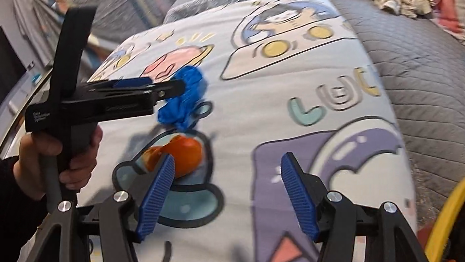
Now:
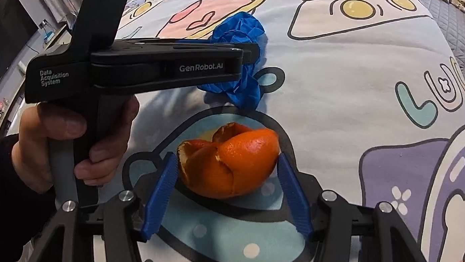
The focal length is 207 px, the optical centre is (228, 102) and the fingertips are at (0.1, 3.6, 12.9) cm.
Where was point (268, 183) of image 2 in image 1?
[197, 170]
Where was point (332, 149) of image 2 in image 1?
[236, 146]
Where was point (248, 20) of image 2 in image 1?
[189, 71]
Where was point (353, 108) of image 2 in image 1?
[254, 120]
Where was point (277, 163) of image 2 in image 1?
[202, 158]
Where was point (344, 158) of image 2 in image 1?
[244, 151]
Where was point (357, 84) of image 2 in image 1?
[261, 105]
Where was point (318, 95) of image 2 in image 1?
[232, 116]
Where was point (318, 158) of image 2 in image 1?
[226, 152]
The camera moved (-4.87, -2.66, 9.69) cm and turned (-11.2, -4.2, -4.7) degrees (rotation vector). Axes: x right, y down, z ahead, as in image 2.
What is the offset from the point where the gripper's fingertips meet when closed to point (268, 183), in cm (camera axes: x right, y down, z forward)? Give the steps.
Same point in image 1: (197, 170)
Lens distortion: too large to triangulate
Depth by eye: about 12.8 cm
Right of the camera: about 2.7 cm
Down from the camera: about 5.4 cm
From the fingertips = (right, down, depth) - fingertips = (2.7, 5.4, 12.8) - (0.1, 3.6, 12.9) = (2.6, 1.8, -0.1) cm
Between the fingers? maybe
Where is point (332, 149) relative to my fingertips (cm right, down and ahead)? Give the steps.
Same point in image 1: (236, 146)
Lens distortion: too large to triangulate
Depth by eye: about 12.6 cm
Right of the camera: about 7.1 cm
Down from the camera: about 3.2 cm
From the fingertips = (right, down, depth) - fingertips = (7.1, 3.2, 12.6) - (0.1, 3.6, 12.9) = (7.0, -0.4, -0.3) cm
Between the fingers? no
